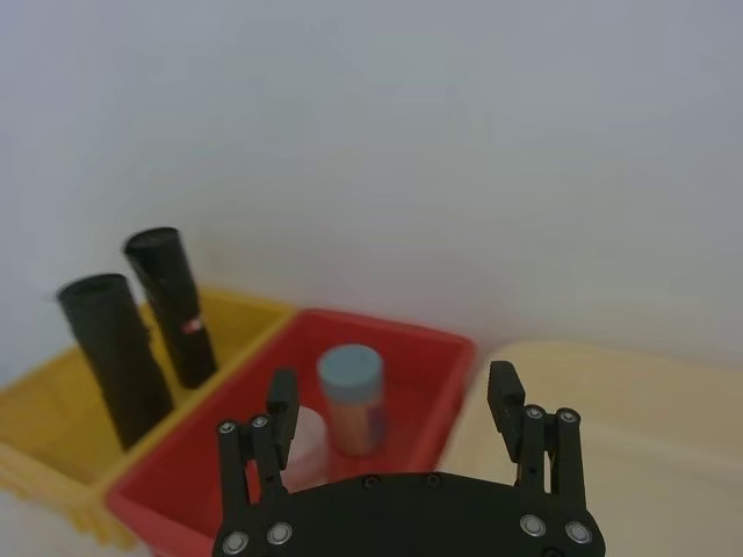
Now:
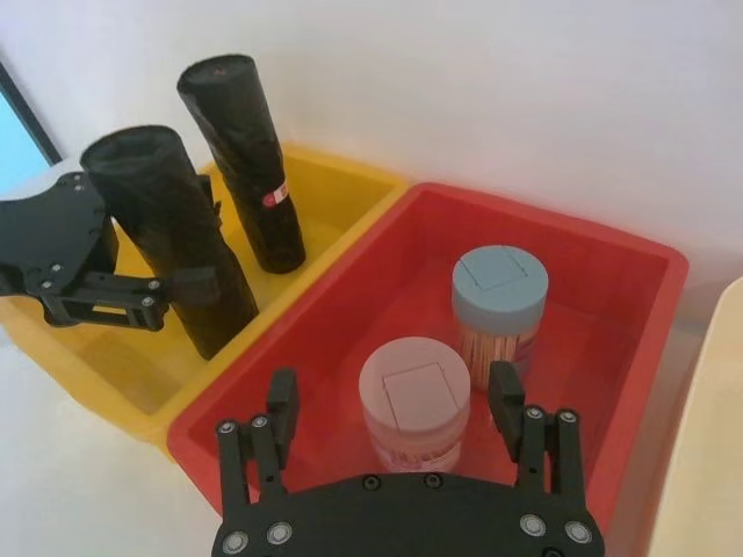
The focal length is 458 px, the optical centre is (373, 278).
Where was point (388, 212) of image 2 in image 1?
[278, 330]
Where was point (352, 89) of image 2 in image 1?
[251, 247]
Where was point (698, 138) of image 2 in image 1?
[458, 269]
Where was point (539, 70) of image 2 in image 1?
[365, 233]
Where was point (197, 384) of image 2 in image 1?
[130, 458]
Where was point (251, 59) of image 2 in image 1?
[177, 230]
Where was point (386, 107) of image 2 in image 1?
[275, 258]
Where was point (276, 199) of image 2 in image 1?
[194, 327]
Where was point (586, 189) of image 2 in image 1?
[409, 305]
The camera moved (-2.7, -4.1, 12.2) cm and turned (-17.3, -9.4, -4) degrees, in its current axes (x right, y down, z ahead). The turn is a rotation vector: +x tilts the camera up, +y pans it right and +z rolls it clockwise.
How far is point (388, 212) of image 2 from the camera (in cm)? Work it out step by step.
Same point in image 1: (278, 330)
Lens distortion: small
With the camera's turn undone = (278, 330) rotated by (17.3, 9.4, 4) degrees = (356, 186)
Shift in x = 356 - 388 = -32 px
Pixels from centre = 356 - 373 = -17 px
Depth = (focal length * move right - pixels from centre * move ahead) / shift = (458 * (-2.7) - (-17) * 12.2) / (-32) = (-1236.6 - (-207.4)) / (-32) = -1029.2 / (-32) = 32.2 cm
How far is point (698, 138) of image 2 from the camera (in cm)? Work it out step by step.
Same point in image 1: (458, 269)
Lens distortion: small
With the camera's turn undone = (458, 269) rotated by (17.3, 9.4, 4) degrees = (552, 131)
Shift in x = 552 - 698 = -146 px
Pixels from centre = 552 - 373 = 179 px
Depth = (focal length * move right - pixels from centre * move ahead) / shift = (458 * (-2.7) - 179 * 12.2) / (-146) = (-1236.6 - 2183.8) / (-146) = -3420.4 / (-146) = 23.4 cm
